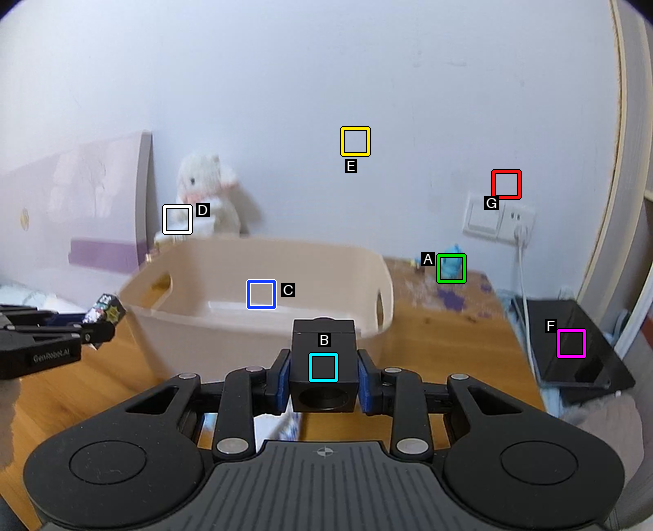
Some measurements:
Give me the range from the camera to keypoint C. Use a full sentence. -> Looking through the camera, keypoint C is about 46.0 cm away.
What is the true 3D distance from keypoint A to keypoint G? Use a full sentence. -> The 3D distance between keypoint A and keypoint G comes to 22.6 cm.
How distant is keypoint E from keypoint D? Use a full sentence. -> As the crow flies, keypoint D to keypoint E is 40.9 cm.
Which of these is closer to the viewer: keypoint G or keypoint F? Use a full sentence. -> Checking keypoint G against keypoint F, the one with less depth is keypoint F.
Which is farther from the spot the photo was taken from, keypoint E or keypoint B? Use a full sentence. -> Between keypoint E and keypoint B, the greater distance from the camera belongs to keypoint E.
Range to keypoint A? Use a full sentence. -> In this image, the depth of keypoint A is roughly 59.1 cm.
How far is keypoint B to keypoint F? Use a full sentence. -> From keypoint B to keypoint F it is 62.7 cm.
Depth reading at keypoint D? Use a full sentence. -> Keypoint D sits 59.7 cm from the camera.
